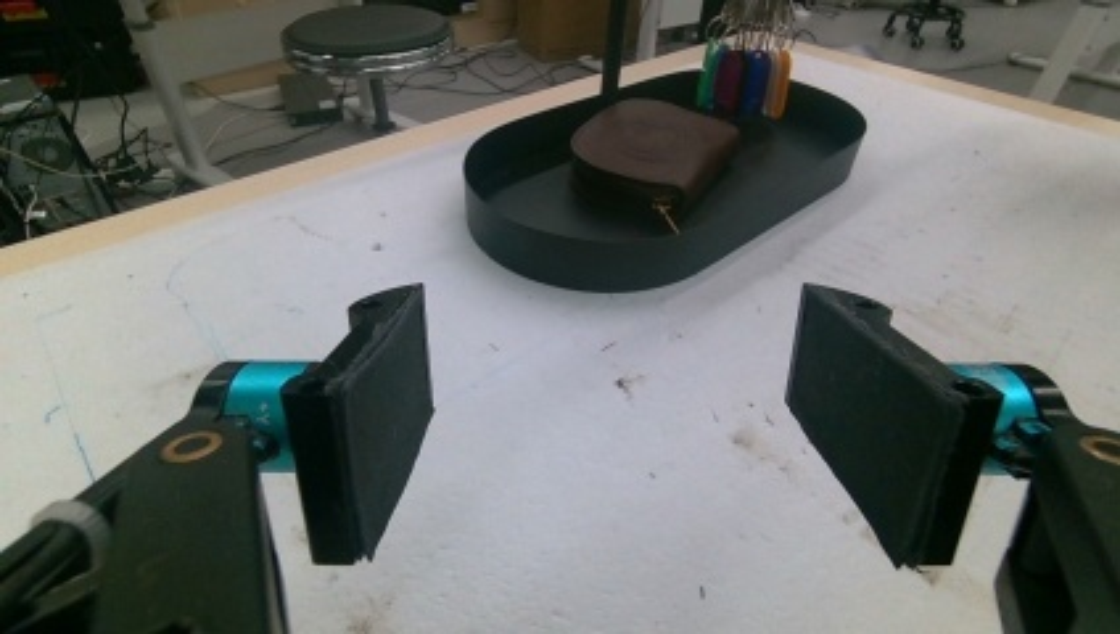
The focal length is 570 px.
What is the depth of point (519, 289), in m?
0.280
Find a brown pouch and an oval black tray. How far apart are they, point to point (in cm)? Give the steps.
Brown pouch: at (656, 149), depth ≈ 33.7 cm
Oval black tray: at (577, 246), depth ≈ 26.3 cm
Offset across the image ≈ 8.3 cm
Depth offset = 33.7 - 26.3 = 7.4 cm
Distance = √(offset across the image² + depth offset²) = √(8.3² + 7.4²) = 11.1 cm
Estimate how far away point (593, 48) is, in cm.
249.5
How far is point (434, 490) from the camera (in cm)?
19.3
